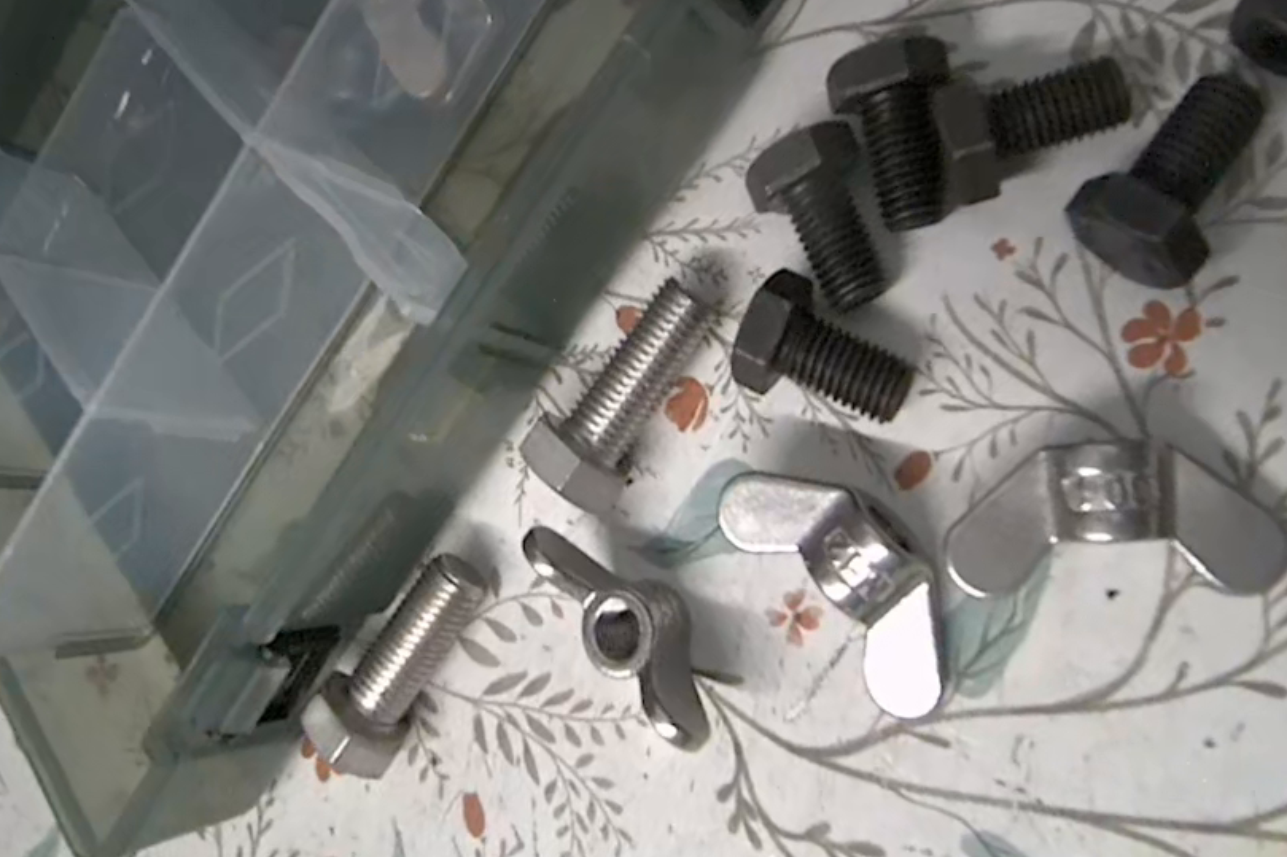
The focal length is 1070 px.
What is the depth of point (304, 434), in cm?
29.5
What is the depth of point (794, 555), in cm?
22.6
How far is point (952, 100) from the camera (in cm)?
20.0
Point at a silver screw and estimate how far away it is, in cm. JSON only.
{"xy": [451, 592], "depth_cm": 25.1}
